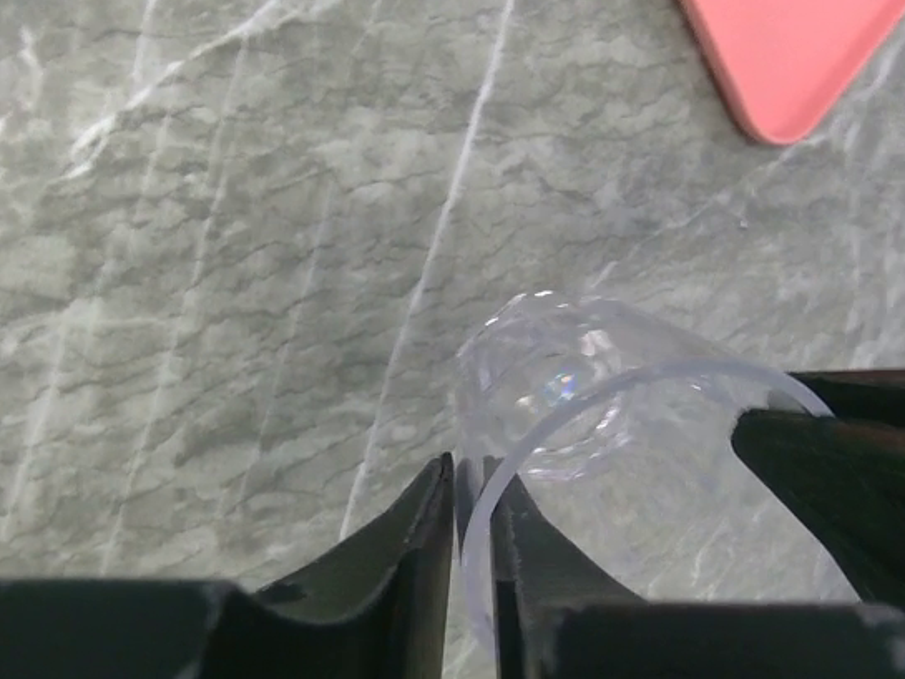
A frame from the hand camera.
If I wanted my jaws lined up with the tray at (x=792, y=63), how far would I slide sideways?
My estimate is 0.143 m right.

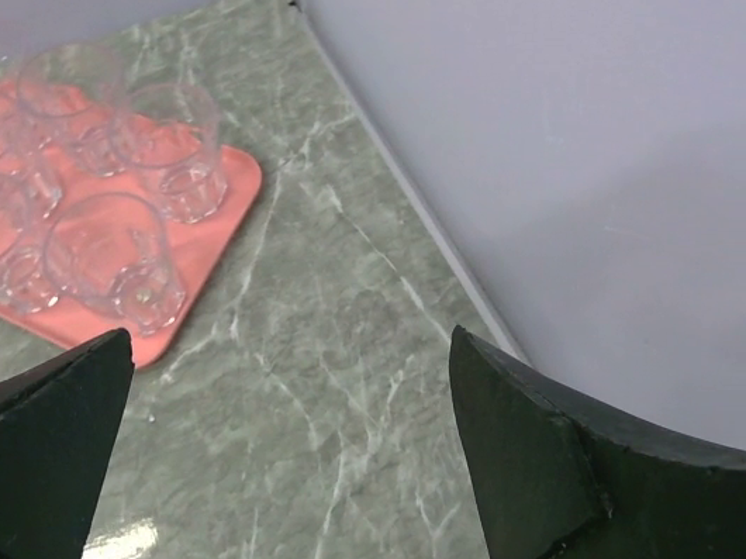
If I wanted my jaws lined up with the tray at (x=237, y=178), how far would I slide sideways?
My estimate is 0.059 m left.

